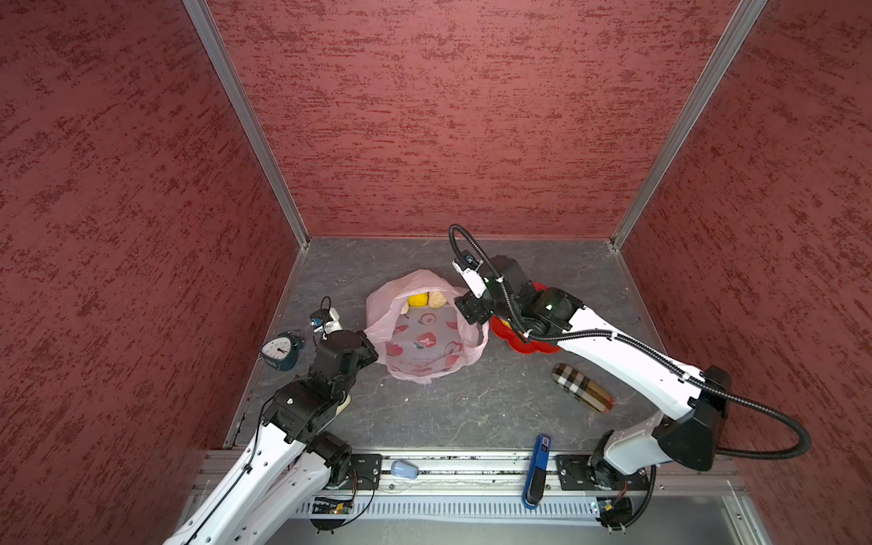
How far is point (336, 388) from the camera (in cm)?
54.0
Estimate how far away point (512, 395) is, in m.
0.877
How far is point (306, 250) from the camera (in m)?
1.228
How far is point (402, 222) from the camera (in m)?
1.208
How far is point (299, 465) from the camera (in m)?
0.615
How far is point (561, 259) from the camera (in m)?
1.184
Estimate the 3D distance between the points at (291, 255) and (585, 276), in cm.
105.3
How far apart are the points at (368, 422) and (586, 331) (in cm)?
60.2
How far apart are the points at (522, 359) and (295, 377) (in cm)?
61.2
